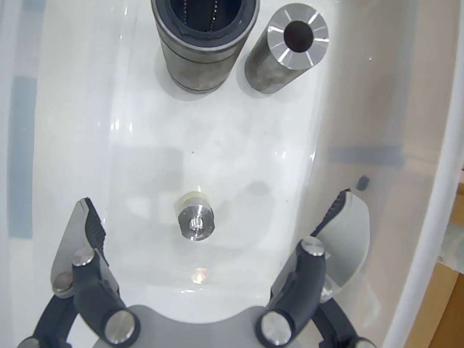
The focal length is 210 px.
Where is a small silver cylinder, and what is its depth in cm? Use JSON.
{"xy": [293, 42], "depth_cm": 12.2}
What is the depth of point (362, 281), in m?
0.120
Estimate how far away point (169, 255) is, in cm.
18.4
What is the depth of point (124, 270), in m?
0.184
